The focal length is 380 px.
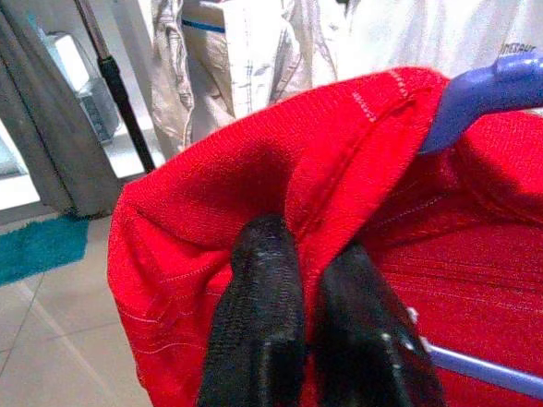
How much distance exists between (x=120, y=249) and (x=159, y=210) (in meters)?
0.03

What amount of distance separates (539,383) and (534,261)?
0.03 meters

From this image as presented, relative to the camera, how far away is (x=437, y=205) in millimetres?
92

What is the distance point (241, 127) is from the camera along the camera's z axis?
0.257 feet

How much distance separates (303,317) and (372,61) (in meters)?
0.71

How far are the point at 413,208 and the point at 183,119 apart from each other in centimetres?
64.9

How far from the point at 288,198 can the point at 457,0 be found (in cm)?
67.7

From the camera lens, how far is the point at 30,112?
1131 millimetres

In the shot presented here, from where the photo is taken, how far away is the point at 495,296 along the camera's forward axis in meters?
0.10

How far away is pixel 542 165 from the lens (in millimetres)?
82

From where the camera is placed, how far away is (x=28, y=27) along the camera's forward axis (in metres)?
1.03

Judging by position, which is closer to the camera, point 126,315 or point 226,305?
point 226,305

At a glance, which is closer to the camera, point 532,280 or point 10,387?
point 532,280

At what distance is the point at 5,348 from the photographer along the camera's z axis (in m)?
0.99

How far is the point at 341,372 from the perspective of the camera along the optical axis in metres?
0.06

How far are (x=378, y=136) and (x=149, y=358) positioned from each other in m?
0.10

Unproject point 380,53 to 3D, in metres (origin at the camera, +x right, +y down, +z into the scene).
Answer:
(0.197, -0.272, 0.675)

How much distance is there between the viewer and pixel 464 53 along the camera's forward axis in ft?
2.02

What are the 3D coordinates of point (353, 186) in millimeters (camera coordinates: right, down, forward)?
(15, -3, 66)

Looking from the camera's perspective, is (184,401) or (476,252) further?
(184,401)

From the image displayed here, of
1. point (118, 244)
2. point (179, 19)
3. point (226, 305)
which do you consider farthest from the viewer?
point (179, 19)

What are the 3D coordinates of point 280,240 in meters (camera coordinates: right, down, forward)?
(0.002, 0.007, 0.071)

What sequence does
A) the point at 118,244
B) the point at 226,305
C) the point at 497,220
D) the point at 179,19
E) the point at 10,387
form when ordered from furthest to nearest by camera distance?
the point at 10,387, the point at 179,19, the point at 118,244, the point at 497,220, the point at 226,305
